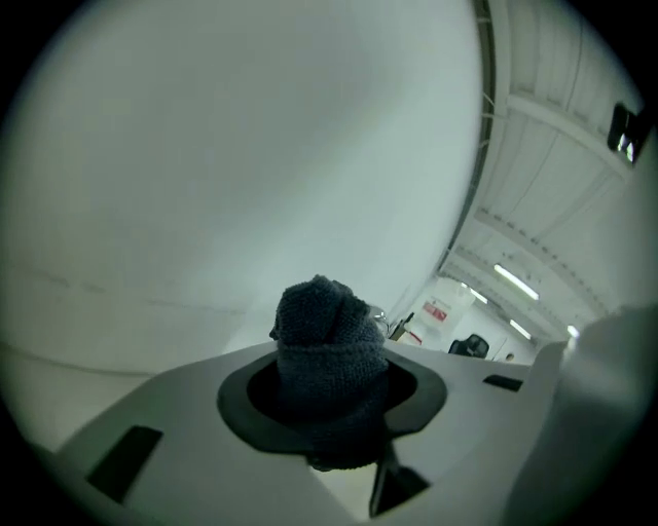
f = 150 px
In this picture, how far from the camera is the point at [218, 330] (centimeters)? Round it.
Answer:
about 16 cm
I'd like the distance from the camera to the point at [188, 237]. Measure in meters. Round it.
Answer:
about 0.10 m
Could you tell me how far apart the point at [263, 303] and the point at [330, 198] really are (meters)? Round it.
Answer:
about 0.15 m
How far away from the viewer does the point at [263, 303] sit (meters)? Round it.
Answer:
about 0.18 m
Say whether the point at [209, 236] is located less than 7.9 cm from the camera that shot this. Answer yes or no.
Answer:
no
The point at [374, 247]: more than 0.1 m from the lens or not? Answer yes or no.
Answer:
yes
